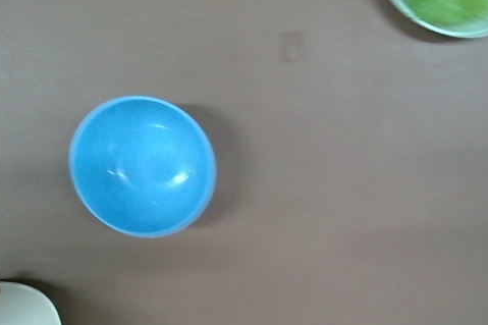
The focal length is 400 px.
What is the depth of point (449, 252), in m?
0.461
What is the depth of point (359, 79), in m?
0.409
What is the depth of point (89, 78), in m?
0.397
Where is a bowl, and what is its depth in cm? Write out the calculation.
Location: (142, 160)
Edge pixels: (69, 166), (215, 166)
Apparent size = 215 - 69 = 146 px
Real size ≈ 13.7 cm
Distance = focal length * real size / apparent size = 400 * 13.7 / 146 = 37.5 cm
